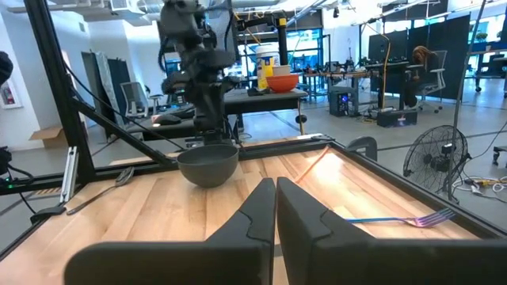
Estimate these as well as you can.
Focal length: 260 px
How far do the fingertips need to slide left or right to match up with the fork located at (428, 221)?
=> Should be 0.270 m to the right.
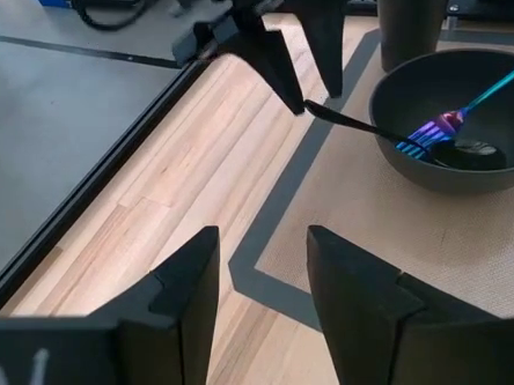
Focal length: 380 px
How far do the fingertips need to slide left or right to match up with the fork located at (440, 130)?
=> Should be 0.184 m to the right.
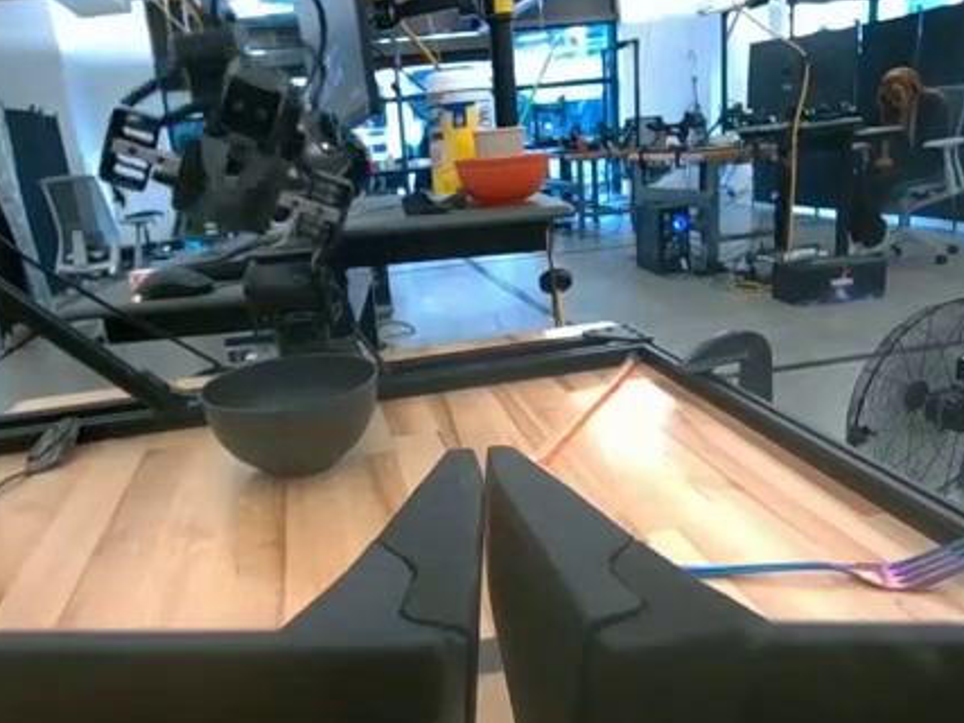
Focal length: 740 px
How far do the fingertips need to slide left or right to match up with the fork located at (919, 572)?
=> Should be 0.270 m to the right.
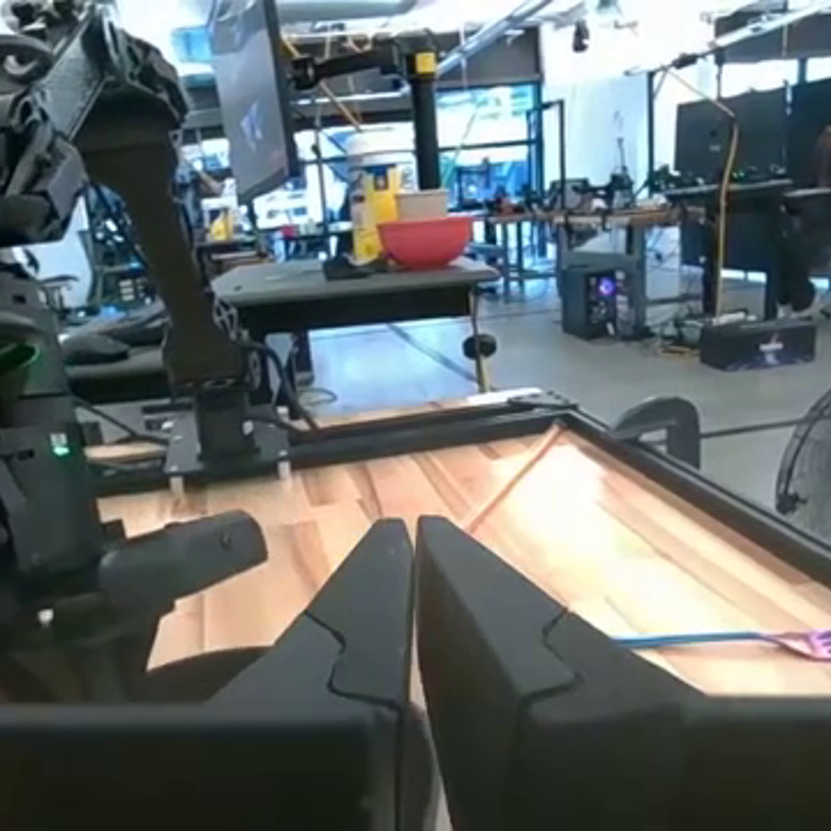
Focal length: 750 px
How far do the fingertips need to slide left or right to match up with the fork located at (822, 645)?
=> Should be 0.251 m to the right.
